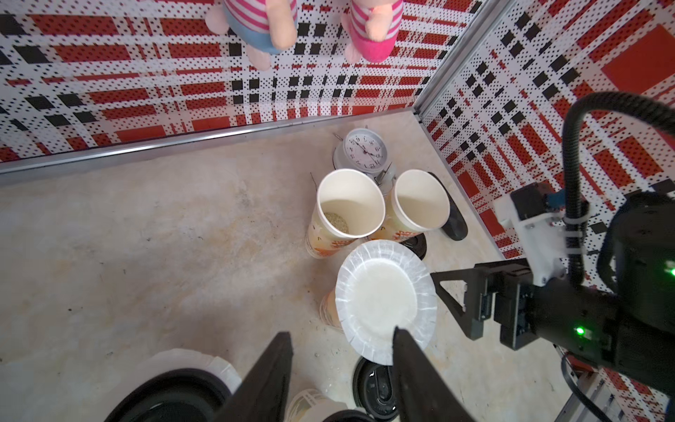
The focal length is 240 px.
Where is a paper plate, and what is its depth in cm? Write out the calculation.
Location: (379, 304)
Edge pixels: (339, 321), (432, 279)
Size in the image = sqrt((432 - 339)^2 + (321 - 279)^2) = 102 px
Real size: about 11.6 cm
Distance = focal length * real size / size in the image = 240 * 11.6 / 102 = 27.3 cm
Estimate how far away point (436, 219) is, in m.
0.339
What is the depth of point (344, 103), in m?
0.594
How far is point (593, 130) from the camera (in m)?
0.436
